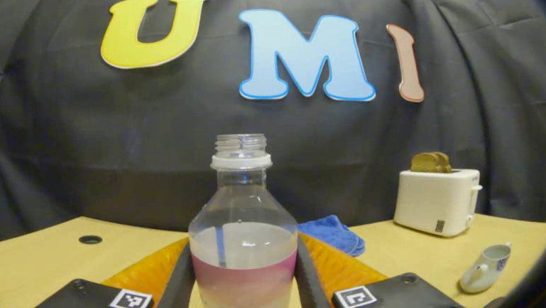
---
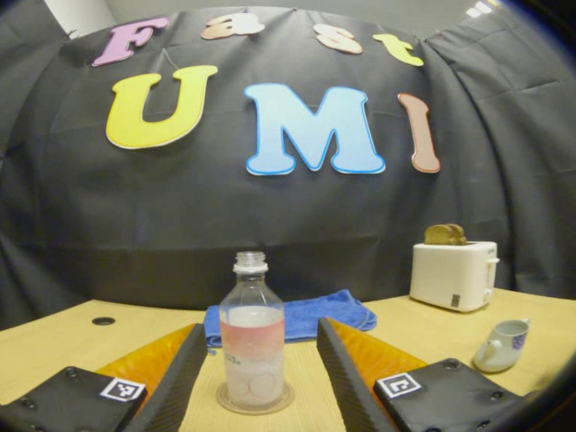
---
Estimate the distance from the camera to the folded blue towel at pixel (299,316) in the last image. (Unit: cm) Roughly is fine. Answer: about 49 centimeters
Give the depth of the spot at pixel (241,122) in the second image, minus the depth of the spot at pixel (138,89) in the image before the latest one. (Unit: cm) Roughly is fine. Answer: 12 centimeters
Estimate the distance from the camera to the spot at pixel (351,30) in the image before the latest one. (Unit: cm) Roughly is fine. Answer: about 60 centimeters
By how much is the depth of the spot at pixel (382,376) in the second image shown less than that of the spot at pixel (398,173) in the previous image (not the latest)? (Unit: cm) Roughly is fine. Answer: 54 centimeters
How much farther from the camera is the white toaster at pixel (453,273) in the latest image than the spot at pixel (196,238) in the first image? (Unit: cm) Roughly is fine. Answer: 35 centimeters
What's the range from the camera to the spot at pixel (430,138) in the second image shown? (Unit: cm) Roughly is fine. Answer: about 71 centimeters
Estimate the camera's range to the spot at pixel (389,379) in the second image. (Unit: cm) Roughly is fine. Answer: about 7 centimeters
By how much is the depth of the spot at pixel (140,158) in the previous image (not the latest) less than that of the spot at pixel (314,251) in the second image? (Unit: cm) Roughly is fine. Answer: 11 centimeters
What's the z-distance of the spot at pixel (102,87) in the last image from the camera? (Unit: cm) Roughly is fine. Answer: about 54 centimeters
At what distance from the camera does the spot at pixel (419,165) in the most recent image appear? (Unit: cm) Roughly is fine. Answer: about 68 centimeters
